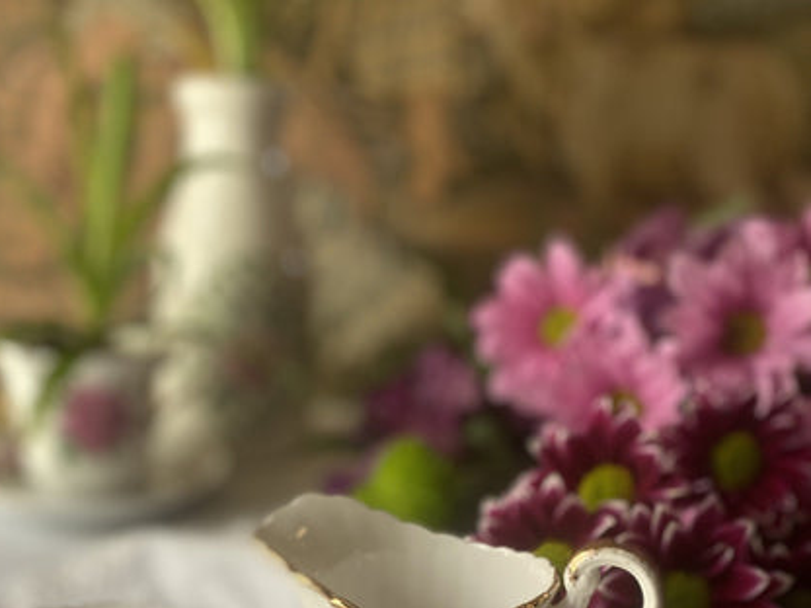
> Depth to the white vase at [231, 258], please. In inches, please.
It's 30.5 in away.
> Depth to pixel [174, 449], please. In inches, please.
It's 31.3 in away.
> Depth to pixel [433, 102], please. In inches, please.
It's 36.8 in away.
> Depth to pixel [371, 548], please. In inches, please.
It's 18.9 in away.
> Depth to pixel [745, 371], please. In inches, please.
It's 22.8 in away.
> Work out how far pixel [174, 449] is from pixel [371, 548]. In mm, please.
About 326 mm, straight-line.
